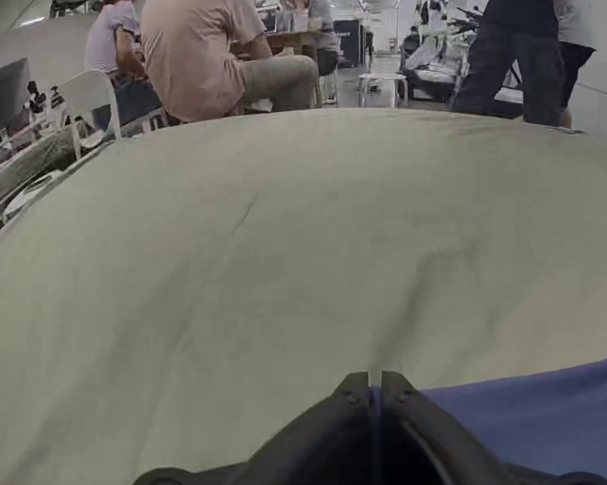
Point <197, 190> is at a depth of 39 centimetres.
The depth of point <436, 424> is 7 centimetres.
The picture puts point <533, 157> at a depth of 38 centimetres.
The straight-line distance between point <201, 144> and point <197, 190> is 25 centimetres.
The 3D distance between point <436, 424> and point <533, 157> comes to 52 centimetres.
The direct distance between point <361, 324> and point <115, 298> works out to 22 centimetres.
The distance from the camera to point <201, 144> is 59 centimetres.
